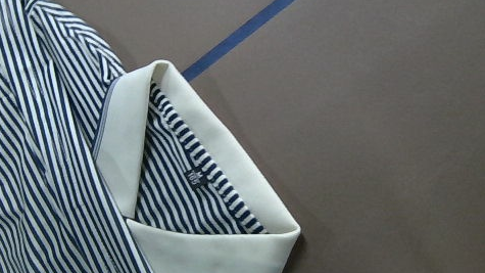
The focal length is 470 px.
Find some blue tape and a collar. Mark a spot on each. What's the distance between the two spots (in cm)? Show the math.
Blue tape: at (284, 3), depth ≈ 33.5 cm
Collar: at (217, 266), depth ≈ 30.7 cm
Offset across the image ≈ 18.4 cm
Depth offset = 33.5 − 30.7 = 2.8 cm
Straight-line distance = √(offset across the image² + depth offset²) = √(18.4² + 2.8²) = 18.6 cm
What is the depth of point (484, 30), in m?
0.30
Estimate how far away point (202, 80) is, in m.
0.34
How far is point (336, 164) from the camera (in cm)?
30.7
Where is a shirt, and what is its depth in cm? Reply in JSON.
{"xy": [109, 240], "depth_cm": 32.1}
